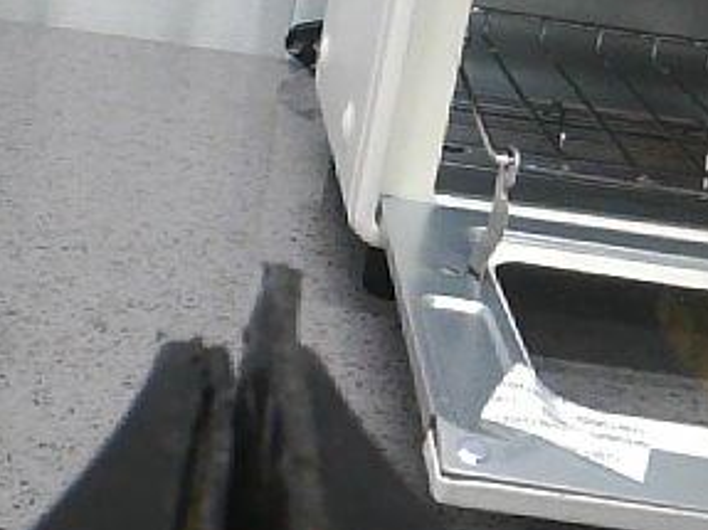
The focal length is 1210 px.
(1) How much distance separates the camera from point [312, 45] in cm?
Solution: The z-distance from the camera to point [312, 45] is 76.0 centimetres.
(2) What's the camera's distance to point [588, 6] in cm?
Solution: The depth of point [588, 6] is 63.5 centimetres.
(3) Find the depth of point [654, 220]. Report lengths in cm.
Solution: The distance from the camera to point [654, 220] is 43.9 centimetres.
(4) What depth does the camera see point [107, 272] at in cm?
Solution: The scene depth at point [107, 272] is 41.9 centimetres.
(5) What's farther from the viewpoint: point [489, 484] or point [341, 245]?
Solution: Of point [489, 484] and point [341, 245], the one sitting further away is point [341, 245].
(6) Say whether point [321, 501] is located less than 20 centimetres from the camera that shot this.
Solution: yes
(7) What's the distance between point [312, 45] and point [588, 6] in cm?
Solution: The actual distance between point [312, 45] and point [588, 6] is close to 19.4 centimetres.
